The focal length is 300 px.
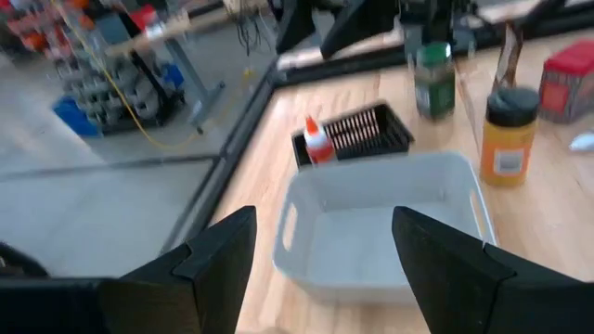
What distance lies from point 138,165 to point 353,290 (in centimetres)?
259.2

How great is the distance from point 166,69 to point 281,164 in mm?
3250

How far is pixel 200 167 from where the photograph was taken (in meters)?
2.170

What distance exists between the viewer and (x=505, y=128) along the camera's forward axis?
0.299m

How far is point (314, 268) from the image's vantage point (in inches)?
14.13

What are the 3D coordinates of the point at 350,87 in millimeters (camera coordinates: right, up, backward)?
(106, 171, -625)

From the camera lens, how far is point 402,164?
33.6 centimetres

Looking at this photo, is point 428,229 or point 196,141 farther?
point 196,141

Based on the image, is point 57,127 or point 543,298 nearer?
point 543,298

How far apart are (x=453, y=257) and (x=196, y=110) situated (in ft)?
9.513

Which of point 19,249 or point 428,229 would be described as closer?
point 428,229

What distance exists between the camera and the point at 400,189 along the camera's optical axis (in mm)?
362

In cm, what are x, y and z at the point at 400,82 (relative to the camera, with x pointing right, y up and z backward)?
(19.5, 16.9, -57.8)

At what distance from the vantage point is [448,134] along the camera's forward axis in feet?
1.446

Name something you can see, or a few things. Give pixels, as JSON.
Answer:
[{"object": "orange cap", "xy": [311, 123]}]

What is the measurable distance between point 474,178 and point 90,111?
3418mm

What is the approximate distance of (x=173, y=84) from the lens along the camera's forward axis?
310.5 cm

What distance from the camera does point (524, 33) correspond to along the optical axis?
0.529 meters
